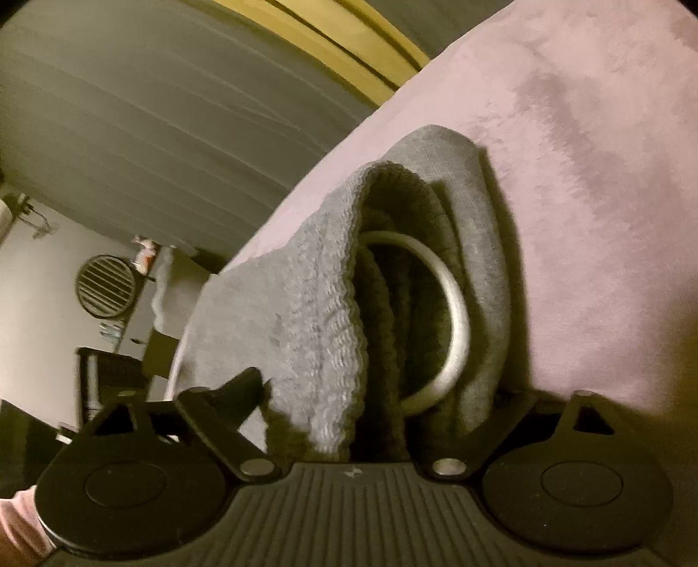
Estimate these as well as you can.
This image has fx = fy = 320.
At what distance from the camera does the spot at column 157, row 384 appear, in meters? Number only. 1.64
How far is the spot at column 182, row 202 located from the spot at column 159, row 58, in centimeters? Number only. 78
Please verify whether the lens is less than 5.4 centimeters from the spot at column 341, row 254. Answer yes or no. no
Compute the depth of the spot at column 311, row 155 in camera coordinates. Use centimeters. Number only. 118
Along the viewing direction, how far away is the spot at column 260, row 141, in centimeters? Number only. 112
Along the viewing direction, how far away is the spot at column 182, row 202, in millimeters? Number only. 1434
